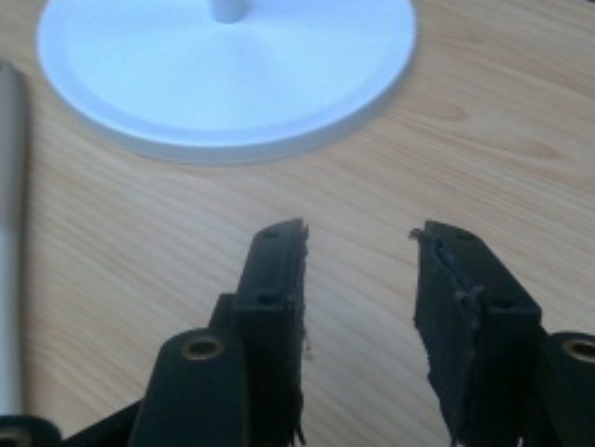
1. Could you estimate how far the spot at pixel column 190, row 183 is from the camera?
Close to 244mm.
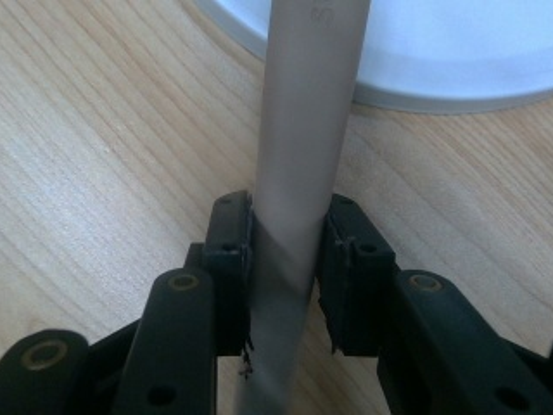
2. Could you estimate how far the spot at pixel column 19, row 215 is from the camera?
Close to 111mm.
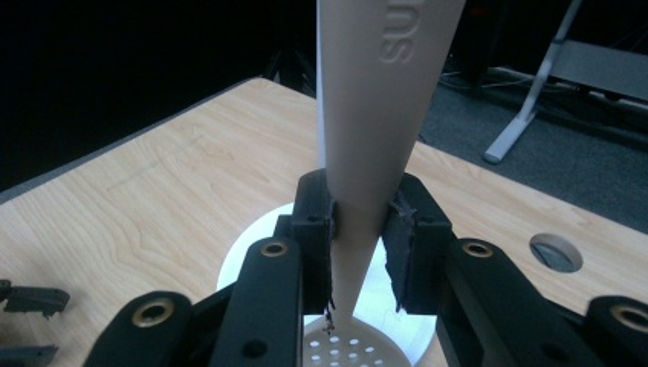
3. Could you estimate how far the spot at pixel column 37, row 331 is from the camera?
Close to 297mm.
